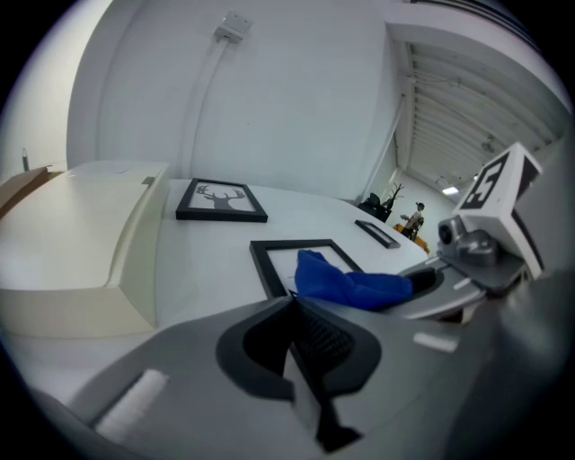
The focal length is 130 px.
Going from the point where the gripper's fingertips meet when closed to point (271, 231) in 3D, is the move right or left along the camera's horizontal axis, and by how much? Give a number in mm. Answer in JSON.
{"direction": "left", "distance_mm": 40}

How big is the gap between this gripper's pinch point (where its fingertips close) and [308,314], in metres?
0.03

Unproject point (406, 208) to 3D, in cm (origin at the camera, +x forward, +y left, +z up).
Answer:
(366.2, -388.4, 71.3)

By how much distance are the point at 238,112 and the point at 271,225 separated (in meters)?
0.40

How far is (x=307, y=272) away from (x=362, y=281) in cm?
4.6

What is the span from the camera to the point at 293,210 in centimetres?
35.7

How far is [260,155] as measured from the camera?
0.49 m

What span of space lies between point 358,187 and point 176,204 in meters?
1.74

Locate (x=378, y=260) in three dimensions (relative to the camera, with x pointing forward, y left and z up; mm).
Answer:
(273, -203, -68)

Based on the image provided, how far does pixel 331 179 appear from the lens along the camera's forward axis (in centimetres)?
93.1

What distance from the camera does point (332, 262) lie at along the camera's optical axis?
194 millimetres

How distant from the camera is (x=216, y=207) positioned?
0.22 metres

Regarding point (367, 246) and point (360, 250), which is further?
point (367, 246)

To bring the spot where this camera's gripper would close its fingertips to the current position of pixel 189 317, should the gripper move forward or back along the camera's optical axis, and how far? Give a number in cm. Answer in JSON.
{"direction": "back", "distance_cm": 2.9}

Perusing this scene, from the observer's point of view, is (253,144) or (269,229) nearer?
(269,229)

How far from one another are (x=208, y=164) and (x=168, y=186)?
0.19 m

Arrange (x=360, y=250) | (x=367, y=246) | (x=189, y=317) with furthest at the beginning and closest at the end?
(x=367, y=246), (x=360, y=250), (x=189, y=317)

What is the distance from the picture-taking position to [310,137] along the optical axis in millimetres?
591

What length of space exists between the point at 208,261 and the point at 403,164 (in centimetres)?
556.7

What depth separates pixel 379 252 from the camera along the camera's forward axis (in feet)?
1.03

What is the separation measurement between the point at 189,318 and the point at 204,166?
447 millimetres

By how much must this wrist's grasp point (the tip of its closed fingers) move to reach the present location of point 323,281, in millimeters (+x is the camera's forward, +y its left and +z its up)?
(-11, -18, 14)

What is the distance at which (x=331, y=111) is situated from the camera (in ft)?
1.86

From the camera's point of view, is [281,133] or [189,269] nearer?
[189,269]

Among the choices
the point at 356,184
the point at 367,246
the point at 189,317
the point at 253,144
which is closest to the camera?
the point at 189,317

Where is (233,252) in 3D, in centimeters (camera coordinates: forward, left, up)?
(16.1, 7.1, -2.7)

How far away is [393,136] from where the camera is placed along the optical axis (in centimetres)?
209.8
